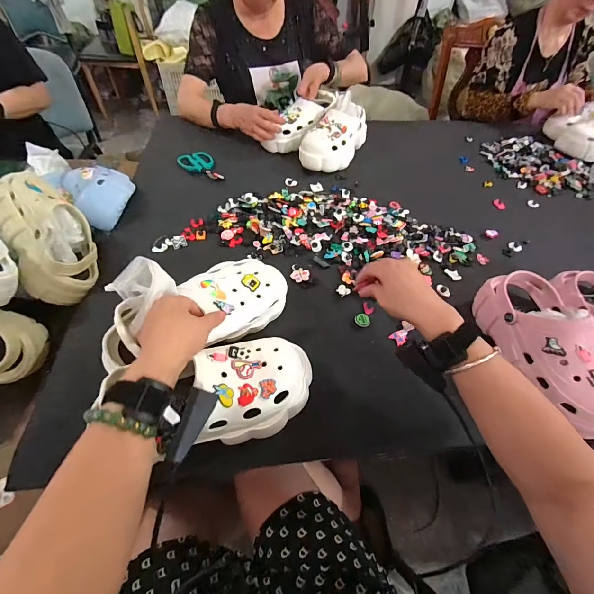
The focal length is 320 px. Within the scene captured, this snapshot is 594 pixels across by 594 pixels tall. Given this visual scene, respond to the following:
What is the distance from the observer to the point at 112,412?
0.909 feet

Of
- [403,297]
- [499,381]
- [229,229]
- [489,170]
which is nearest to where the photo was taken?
[499,381]

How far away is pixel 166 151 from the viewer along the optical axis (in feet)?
2.698

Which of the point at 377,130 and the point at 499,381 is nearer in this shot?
the point at 499,381

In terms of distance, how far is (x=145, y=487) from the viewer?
0.289m

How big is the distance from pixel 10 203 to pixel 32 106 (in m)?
0.792

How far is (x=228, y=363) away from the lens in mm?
406

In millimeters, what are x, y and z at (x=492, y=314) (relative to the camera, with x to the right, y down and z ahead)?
(314, 27, 501)

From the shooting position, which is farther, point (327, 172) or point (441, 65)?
point (441, 65)

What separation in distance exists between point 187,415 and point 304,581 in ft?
1.048

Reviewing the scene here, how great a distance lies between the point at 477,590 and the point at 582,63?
5.274ft

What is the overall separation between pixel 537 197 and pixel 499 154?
20.1 cm

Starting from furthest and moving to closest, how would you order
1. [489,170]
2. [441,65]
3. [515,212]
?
[441,65]
[489,170]
[515,212]

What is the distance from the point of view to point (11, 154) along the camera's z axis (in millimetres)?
1031

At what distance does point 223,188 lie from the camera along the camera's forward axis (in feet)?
2.578

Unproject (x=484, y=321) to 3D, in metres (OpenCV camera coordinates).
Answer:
(0.311, 0.040, 0.516)

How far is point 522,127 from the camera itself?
3.575 ft

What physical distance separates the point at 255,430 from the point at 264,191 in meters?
0.568

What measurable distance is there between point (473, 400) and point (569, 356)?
17.3 centimetres

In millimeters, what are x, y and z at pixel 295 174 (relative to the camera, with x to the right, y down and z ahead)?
(-3, -317, 821)

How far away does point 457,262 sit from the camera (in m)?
0.638

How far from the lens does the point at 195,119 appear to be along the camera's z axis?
3.268 ft

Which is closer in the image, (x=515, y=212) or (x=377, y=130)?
(x=515, y=212)
